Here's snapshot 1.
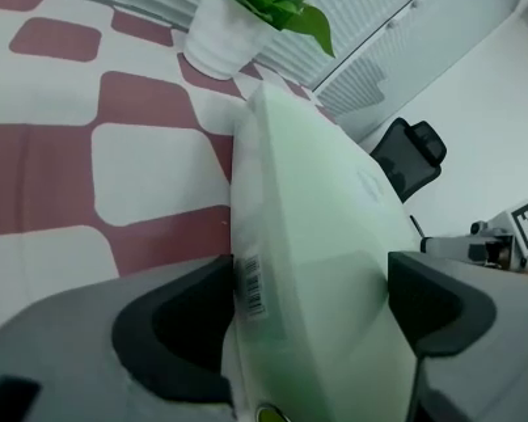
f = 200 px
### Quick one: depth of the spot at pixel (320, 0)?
~0.254 m.

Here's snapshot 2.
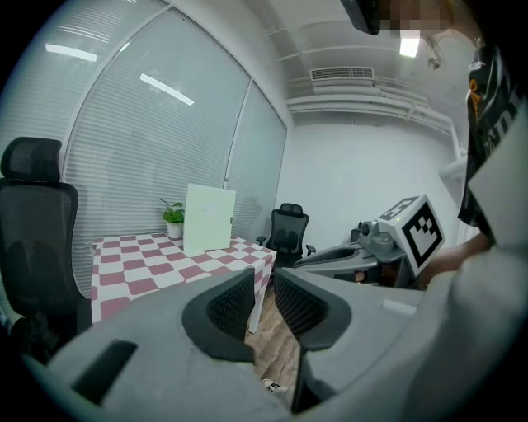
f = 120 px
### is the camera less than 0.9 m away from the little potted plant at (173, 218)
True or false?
True.

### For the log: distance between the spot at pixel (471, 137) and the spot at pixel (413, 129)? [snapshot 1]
~0.595 m.

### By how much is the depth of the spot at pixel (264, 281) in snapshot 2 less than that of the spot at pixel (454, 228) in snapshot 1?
0.603 m.

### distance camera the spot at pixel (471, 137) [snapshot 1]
~0.923 m.

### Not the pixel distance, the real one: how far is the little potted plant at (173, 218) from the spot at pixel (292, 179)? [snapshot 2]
~1.777 m.

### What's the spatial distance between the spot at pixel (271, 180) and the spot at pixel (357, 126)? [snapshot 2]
~1.874 m.

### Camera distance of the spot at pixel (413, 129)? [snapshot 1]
~0.996 m.

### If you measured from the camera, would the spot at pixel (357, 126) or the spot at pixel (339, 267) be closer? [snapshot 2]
The spot at pixel (339, 267).

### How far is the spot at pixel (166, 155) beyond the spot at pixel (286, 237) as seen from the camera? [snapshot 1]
~0.059 m.

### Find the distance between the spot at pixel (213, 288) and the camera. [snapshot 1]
~0.081 m.

